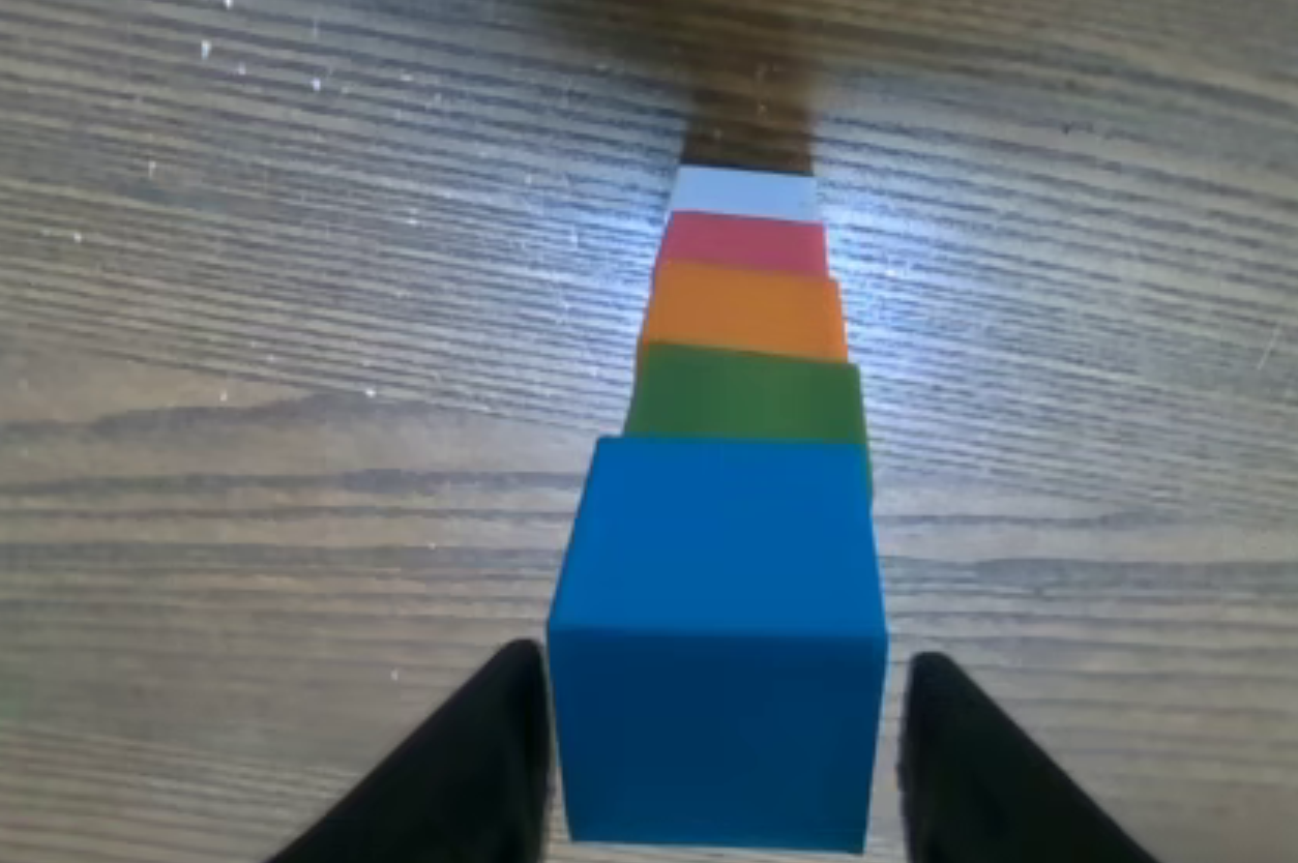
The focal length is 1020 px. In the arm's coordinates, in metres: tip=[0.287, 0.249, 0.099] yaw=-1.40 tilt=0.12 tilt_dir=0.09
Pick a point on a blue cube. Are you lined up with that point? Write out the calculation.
Blue cube: at (721, 569)
Where the gripper would land: (729, 692)
Gap right in the picture: about 0.001 m
Gap up in the picture: about 0.019 m
Picture right, in the arm's axes = (cos(yaw), sin(yaw)) = (cos(-1.40), sin(-1.40)) = (0.170, -0.985)
Picture up, in the arm's axes = (-sin(yaw), cos(yaw)) = (0.985, 0.170)
Move = gap right * picture right + gap up * picture up = 0.001 * (0.170, -0.985) + 0.019 * (0.985, 0.170) = (0.019, 0.002) m
New position = tip + move = (0.287, 0.249) + (0.019, 0.002) = (0.306, 0.251) m
Distance to move = sqrt(0.019^2 + 0.002^2) = 0.019 m
Lined up (within 0.02 m)? 0.019 < 0.02, so yes
